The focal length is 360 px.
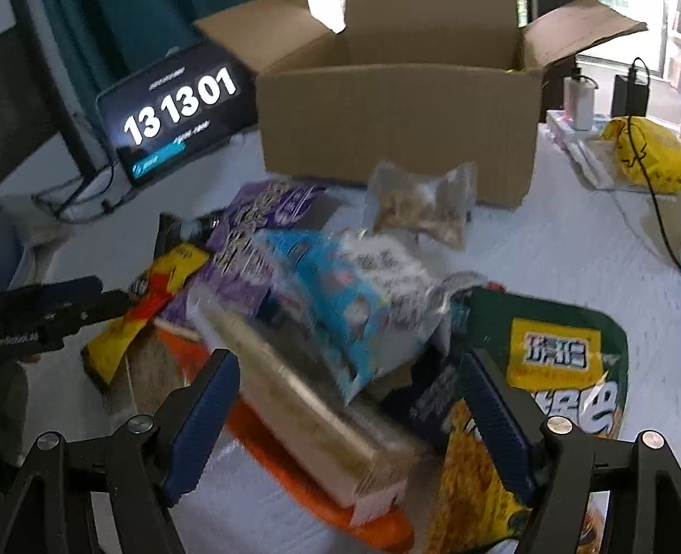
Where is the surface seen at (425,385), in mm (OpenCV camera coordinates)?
(47, 61, 189)

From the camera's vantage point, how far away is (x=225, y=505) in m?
0.176

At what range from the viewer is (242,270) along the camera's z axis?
0.792 feet

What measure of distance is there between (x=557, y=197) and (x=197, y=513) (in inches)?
15.43

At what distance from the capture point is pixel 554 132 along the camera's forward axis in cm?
35.4

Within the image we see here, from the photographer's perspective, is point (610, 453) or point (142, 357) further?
point (142, 357)

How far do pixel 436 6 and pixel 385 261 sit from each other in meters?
0.434

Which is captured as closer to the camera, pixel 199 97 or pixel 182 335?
pixel 182 335

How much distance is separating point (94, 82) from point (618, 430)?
2.691 feet

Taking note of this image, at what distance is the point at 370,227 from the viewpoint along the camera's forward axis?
0.968 ft

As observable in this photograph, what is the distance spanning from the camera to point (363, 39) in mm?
433

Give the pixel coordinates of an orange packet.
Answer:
(331, 497)

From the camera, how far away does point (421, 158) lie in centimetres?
28.6

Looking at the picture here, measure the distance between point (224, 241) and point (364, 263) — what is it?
148 mm

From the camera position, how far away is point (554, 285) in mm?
232

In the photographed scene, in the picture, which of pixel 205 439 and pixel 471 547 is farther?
pixel 471 547

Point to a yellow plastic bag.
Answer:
(649, 156)

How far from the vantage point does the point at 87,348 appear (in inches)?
9.32

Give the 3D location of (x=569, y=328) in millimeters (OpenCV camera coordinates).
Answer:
(134, 33, 176)

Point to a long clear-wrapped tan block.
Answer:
[309, 417]
